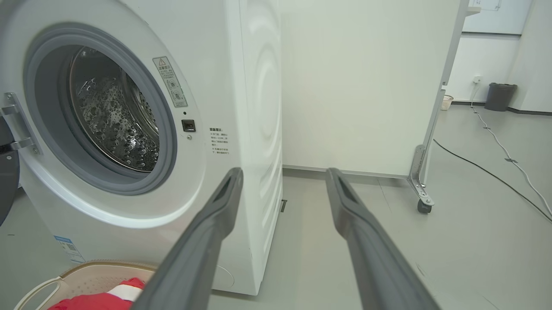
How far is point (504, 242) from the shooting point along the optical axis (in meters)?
0.657

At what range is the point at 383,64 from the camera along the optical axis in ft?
2.480

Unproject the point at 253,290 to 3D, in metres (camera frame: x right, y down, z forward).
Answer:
(-0.048, 0.306, 0.532)

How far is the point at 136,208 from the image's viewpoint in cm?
48.3

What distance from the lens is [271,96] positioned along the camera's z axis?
1.788ft

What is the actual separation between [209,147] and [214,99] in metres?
0.080

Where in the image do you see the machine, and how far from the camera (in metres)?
(258,107), 0.436 metres

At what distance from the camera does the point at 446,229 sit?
0.736 meters

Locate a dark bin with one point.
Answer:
(500, 97)

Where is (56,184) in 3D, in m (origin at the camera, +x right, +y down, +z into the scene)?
(-0.524, 0.036, 0.499)

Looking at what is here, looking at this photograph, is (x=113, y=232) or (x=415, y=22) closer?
(x=113, y=232)

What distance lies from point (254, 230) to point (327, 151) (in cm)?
60.4

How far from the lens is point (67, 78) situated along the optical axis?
1.401 ft

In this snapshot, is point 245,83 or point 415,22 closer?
point 245,83

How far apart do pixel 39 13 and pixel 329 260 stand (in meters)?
0.846

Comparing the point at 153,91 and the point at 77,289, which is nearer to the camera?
the point at 153,91

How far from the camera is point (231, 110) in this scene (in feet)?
1.063

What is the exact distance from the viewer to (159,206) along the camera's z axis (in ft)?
1.529

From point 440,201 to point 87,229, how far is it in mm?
1247
